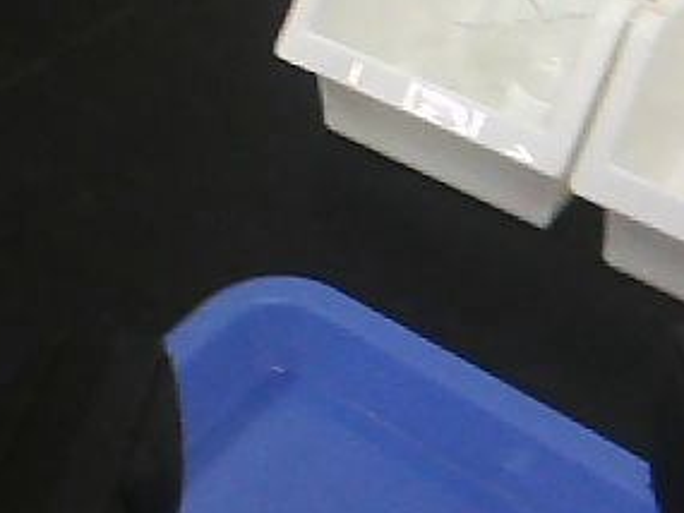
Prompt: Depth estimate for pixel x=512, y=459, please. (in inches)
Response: 17.2 inches

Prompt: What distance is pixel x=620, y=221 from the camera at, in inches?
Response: 19.8 inches

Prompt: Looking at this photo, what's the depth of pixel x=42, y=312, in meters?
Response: 0.527 meters

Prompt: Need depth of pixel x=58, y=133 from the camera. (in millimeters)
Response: 619 millimeters

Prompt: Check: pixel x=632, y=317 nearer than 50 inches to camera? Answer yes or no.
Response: yes

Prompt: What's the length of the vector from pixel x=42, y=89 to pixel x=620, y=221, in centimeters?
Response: 32.4 centimeters

